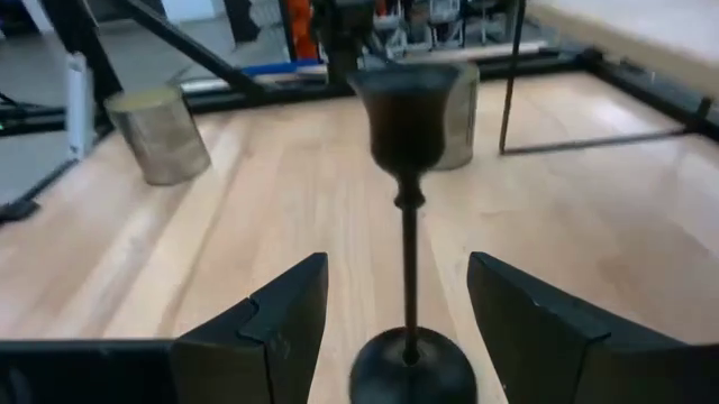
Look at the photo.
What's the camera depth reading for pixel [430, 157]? approximately 109 mm
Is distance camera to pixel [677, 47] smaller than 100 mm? no
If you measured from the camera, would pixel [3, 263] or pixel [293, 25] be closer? pixel [3, 263]
